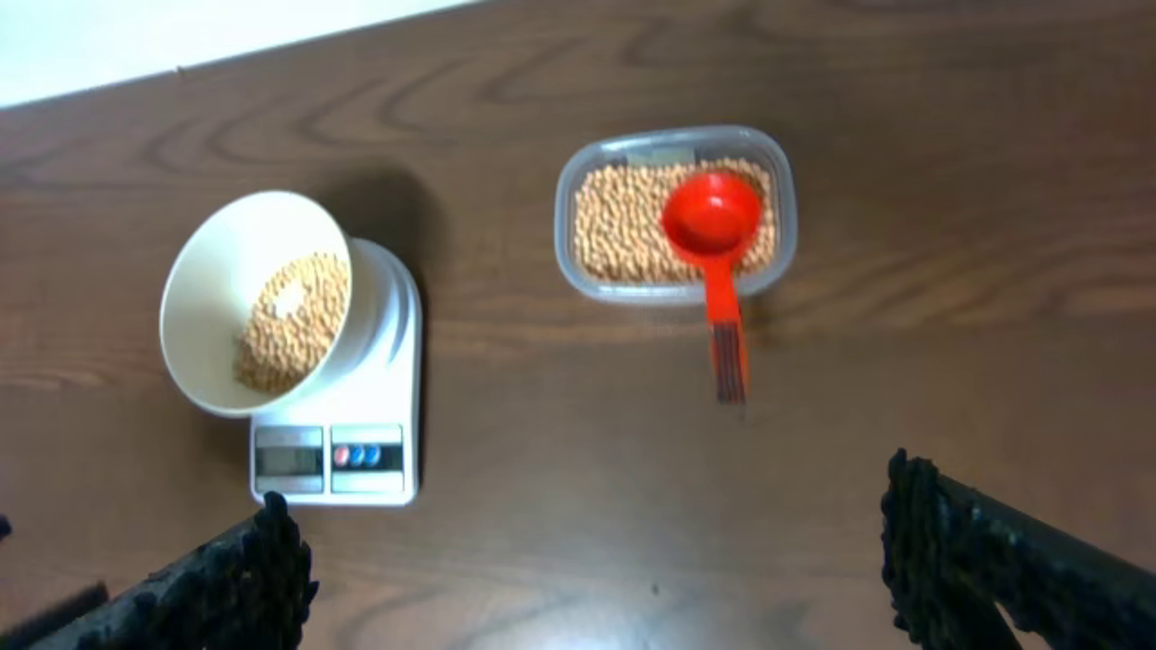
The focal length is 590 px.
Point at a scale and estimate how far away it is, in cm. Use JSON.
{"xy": [335, 443], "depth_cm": 47.5}
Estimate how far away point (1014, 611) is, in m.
0.06
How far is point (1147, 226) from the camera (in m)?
0.39
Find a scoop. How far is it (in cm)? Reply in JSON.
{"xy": [712, 210], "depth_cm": 40.7}
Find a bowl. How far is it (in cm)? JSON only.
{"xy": [271, 228], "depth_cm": 47.3}
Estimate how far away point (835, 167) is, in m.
0.45
